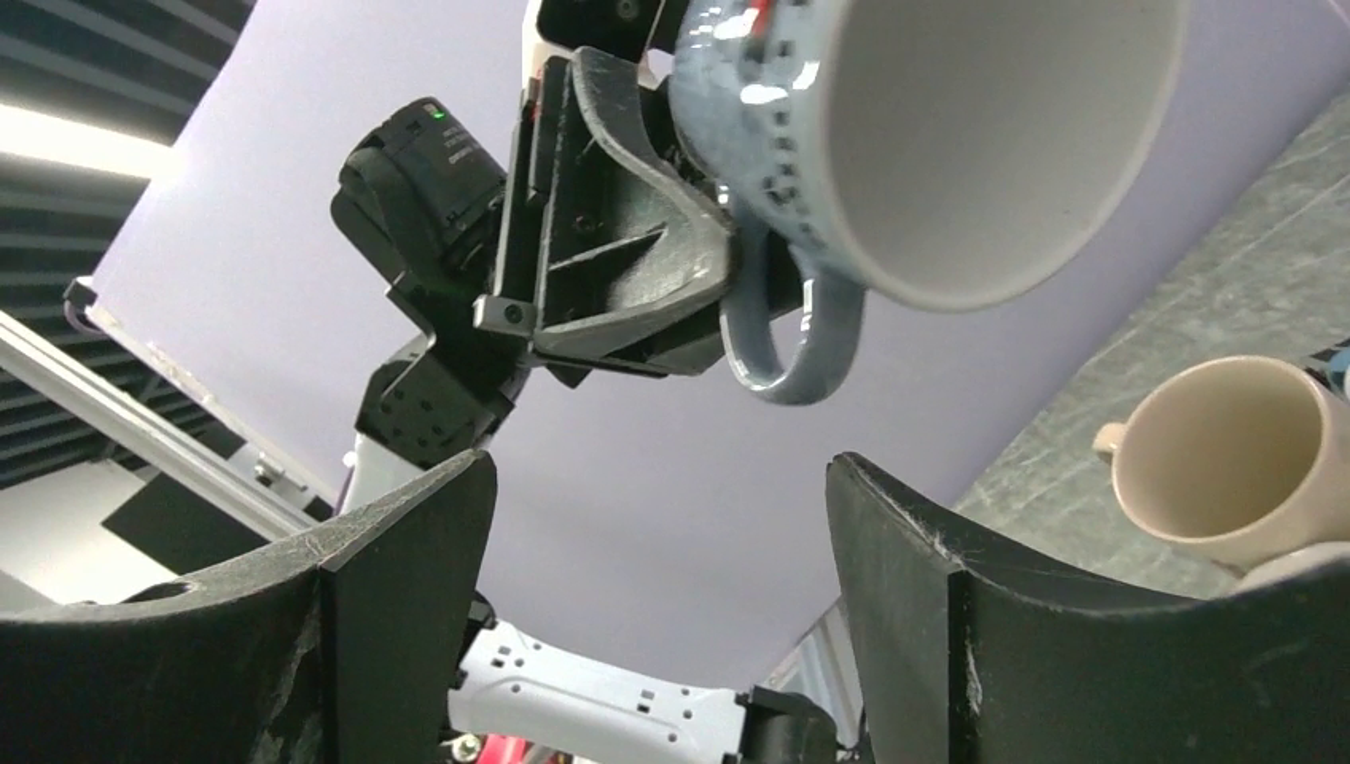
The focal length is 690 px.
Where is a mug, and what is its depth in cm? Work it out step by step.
Position in the image: (1225, 452)
Opposite edges: (1202, 363), (1262, 563)
Span in the image = √((1262 − 1202)² + (563 − 363)²) = 209 px
True span ≈ 9.4 cm
Distance from the camera = focal length × true span ÷ span in the image = 690 × 9.4 ÷ 209 = 31.0 cm
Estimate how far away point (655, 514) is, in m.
0.735
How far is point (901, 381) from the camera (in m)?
0.698
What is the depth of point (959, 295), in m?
0.115
